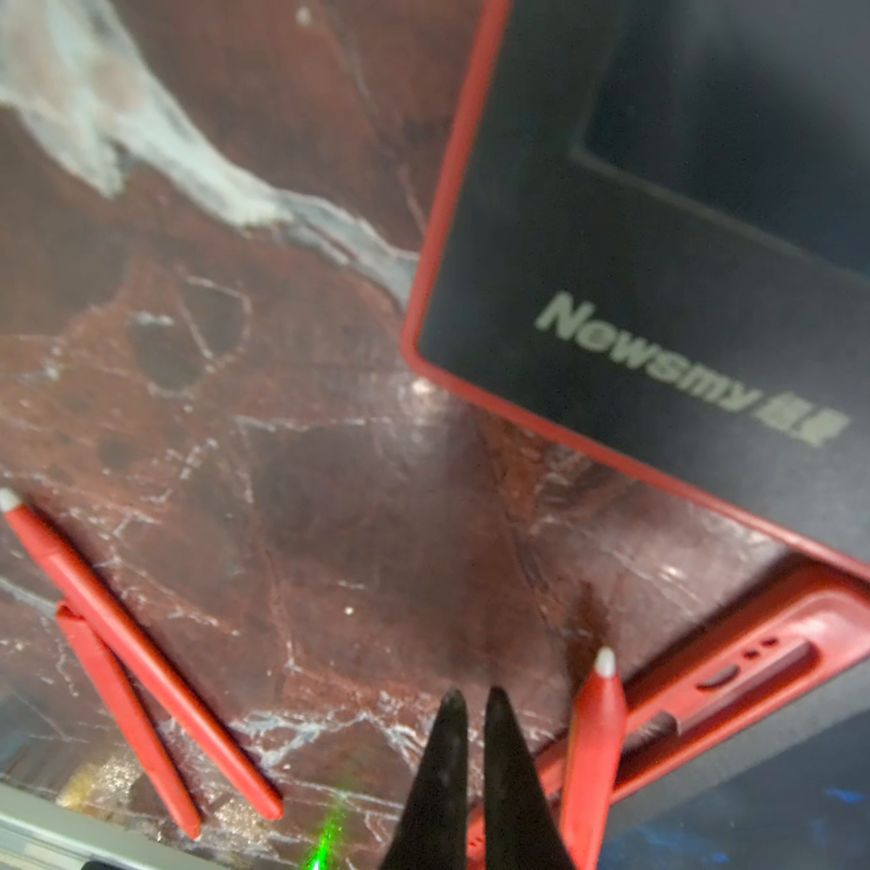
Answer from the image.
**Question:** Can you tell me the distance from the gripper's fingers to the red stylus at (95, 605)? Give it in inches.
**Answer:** Approximately 3.4 inches.

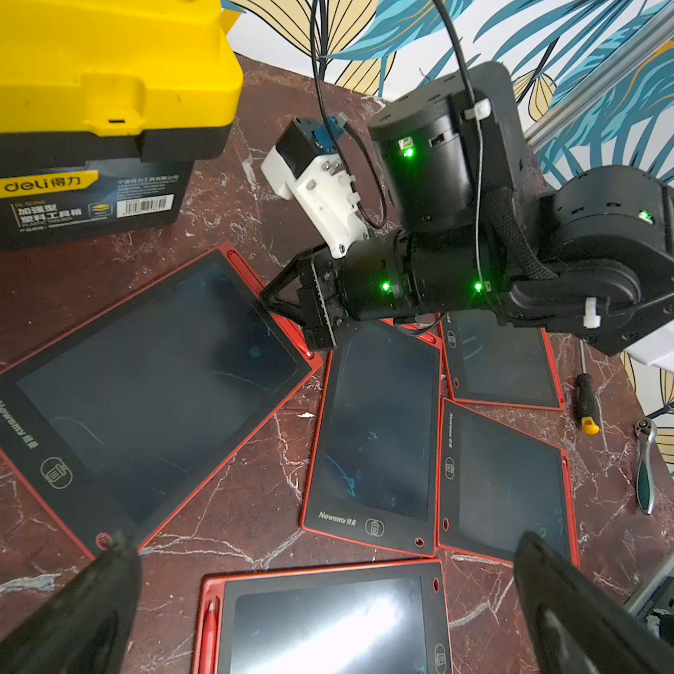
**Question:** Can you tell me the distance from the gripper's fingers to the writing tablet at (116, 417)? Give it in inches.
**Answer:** Approximately 9.1 inches.

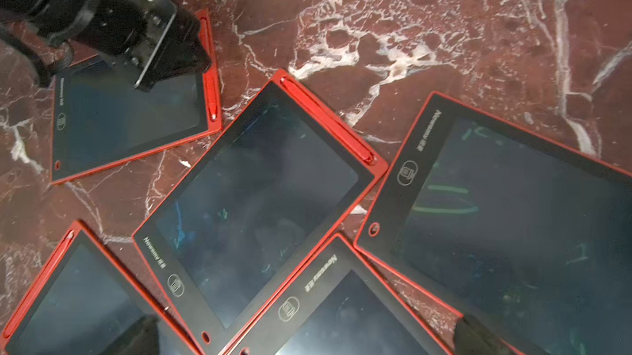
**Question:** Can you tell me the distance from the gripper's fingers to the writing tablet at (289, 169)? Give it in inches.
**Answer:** Approximately 7.4 inches.

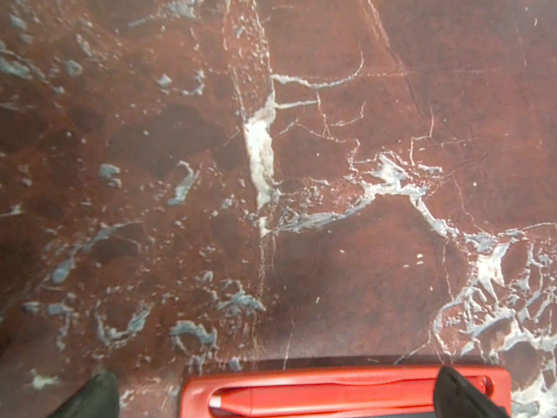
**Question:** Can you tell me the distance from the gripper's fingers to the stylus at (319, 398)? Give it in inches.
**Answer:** Approximately 1.5 inches.

